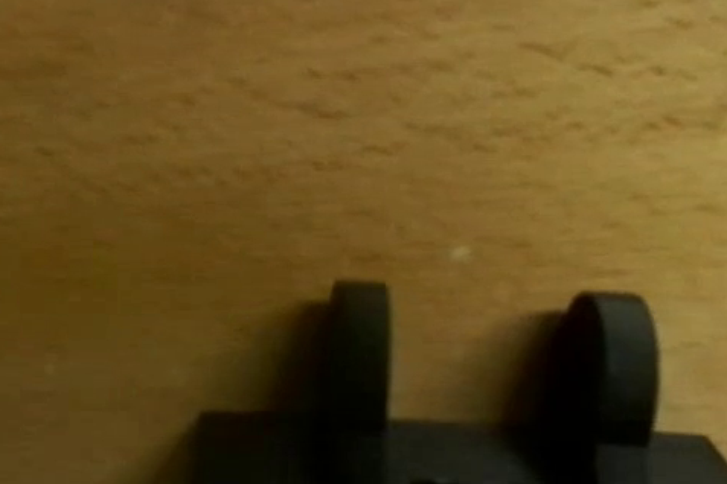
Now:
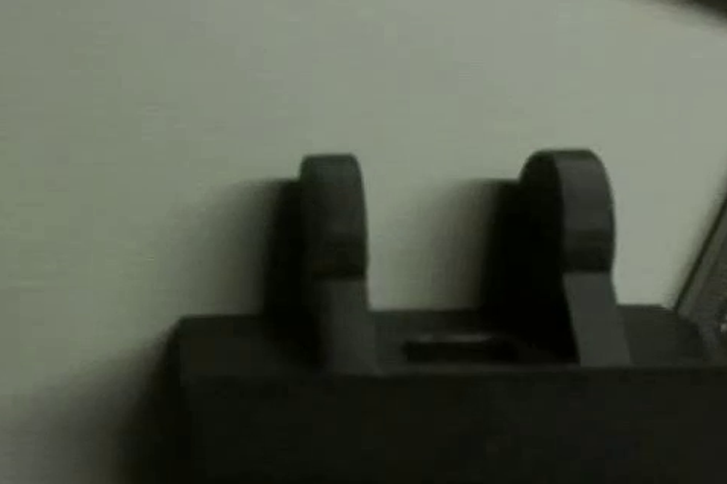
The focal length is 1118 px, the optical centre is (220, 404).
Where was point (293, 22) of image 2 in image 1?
out of view
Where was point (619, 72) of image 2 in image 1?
out of view
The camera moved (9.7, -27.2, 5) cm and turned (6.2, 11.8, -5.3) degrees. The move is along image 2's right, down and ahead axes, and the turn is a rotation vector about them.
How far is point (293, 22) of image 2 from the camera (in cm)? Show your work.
Same point in image 1: out of view, so can't triangulate
Depth ~ 16.1 cm
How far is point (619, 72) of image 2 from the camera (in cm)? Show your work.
Same point in image 1: out of view, so can't triangulate
Depth ~ 16.8 cm
